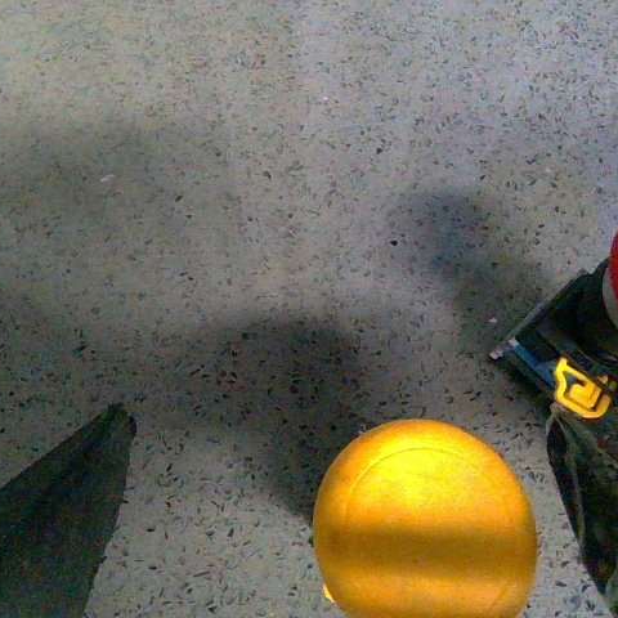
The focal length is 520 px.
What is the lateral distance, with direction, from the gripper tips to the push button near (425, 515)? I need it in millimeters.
14 to the right
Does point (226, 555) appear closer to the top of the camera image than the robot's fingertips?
no
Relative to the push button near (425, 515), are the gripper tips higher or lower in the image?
higher
